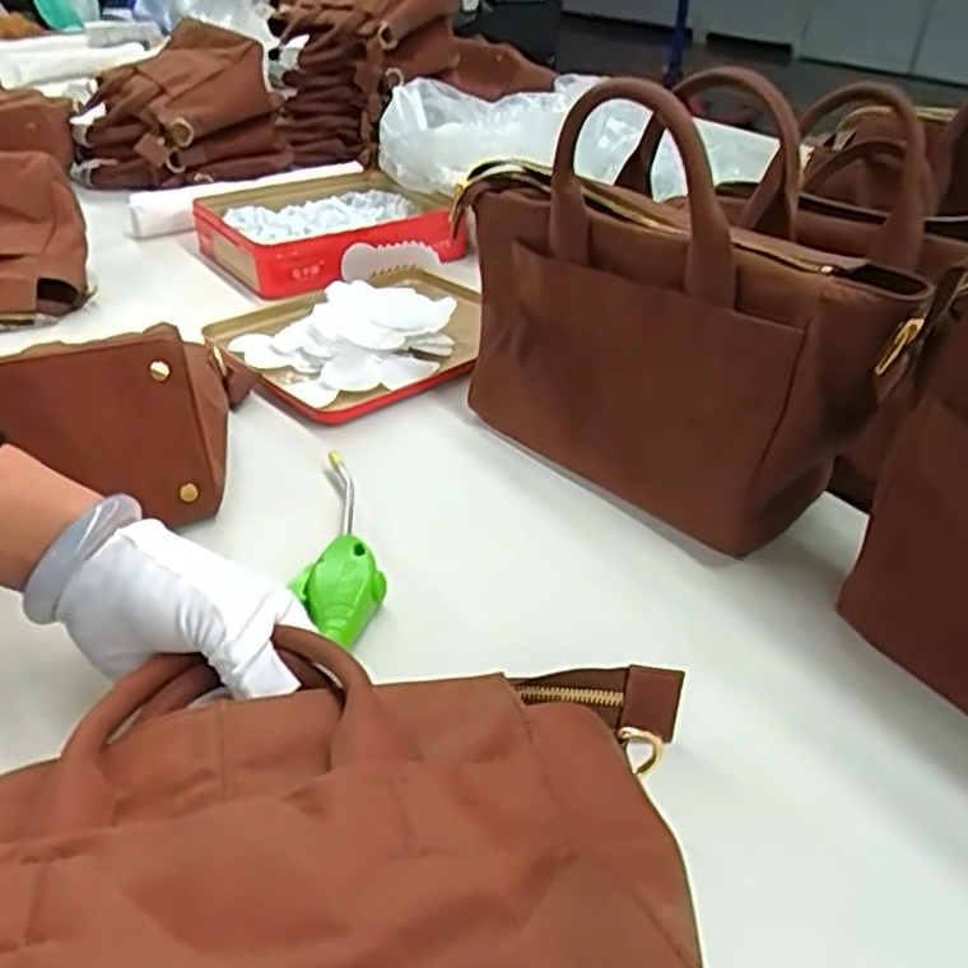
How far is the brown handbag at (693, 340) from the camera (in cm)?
52.2
